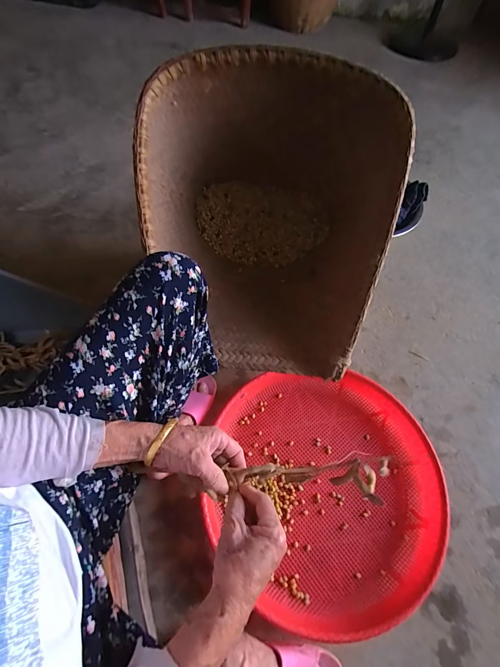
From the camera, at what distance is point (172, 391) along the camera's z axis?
0.438 metres

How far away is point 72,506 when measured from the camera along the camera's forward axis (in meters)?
0.343

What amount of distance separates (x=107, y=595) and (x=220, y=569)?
119mm

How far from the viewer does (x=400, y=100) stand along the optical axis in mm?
484

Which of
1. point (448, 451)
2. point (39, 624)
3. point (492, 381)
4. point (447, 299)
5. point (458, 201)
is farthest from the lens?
point (458, 201)

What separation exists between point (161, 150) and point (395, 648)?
37.71 inches

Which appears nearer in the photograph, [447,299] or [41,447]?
[41,447]

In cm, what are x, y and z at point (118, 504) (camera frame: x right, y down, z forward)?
(-16.3, 21.3, 39.5)

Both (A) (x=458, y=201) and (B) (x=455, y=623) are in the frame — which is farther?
(A) (x=458, y=201)

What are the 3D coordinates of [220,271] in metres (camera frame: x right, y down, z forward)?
(-0.065, -0.139, 0.707)

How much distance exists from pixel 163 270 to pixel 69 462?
23.1 cm

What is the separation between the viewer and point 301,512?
2.010 feet

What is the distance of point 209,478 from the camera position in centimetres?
36.1

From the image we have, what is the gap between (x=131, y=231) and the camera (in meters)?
0.917

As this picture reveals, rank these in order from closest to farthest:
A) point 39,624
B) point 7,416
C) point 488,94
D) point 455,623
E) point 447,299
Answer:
point 39,624 → point 7,416 → point 455,623 → point 447,299 → point 488,94

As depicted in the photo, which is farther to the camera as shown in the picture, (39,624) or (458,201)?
(458,201)

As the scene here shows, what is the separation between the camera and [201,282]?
0.409m

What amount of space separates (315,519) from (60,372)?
20.72 inches

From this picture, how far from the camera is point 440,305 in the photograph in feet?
2.878

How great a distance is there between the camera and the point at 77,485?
34.8 centimetres

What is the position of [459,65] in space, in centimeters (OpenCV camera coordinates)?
(99.5, -126.9, 150.4)

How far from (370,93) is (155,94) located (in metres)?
0.338

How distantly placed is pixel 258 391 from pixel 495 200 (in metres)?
1.115
